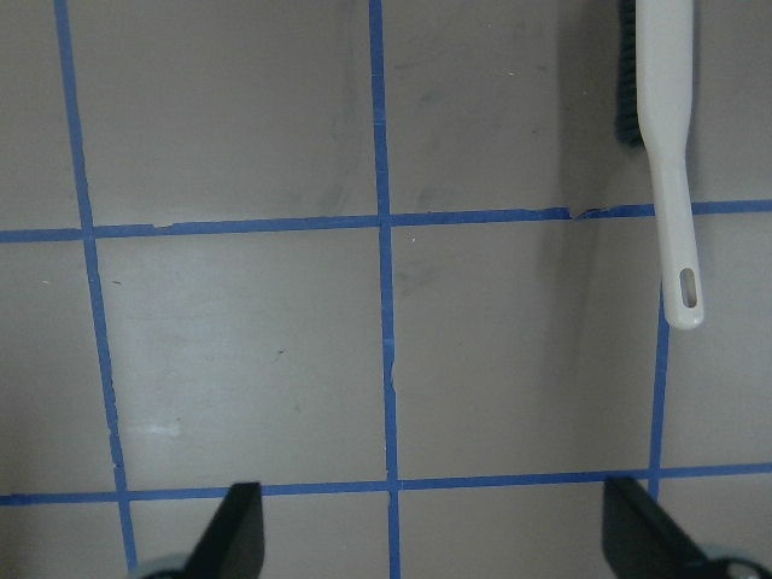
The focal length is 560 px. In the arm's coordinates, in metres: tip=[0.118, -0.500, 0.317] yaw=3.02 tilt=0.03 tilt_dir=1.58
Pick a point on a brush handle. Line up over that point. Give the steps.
Brush handle: pixel (664, 21)
Spot straight below the gripper: (402, 310)
Error right in the picture ~ 0.185 m
Error up in the picture ~ 0.212 m
Picture right, in the arm's axes = (cos(yaw), sin(yaw)) = (cos(3.02), sin(3.02)) = (-0.993, 0.121)
Picture up, in the arm's axes = (-sin(yaw), cos(yaw)) = (-0.121, -0.993)
Move = error right * picture right + error up * picture up = 0.185 * (-0.993, 0.121) + 0.212 * (-0.121, -0.993) = (-0.209, -0.188) m
Target = tip + move = (0.118, -0.500) + (-0.209, -0.188) = (-0.091, -0.688) m
Length of the move = sqrt((-0.209)**2 + (-0.188)**2) = 0.281 m
Lined up already (within 0.02 m)? 0.281 >= 0.02, so no
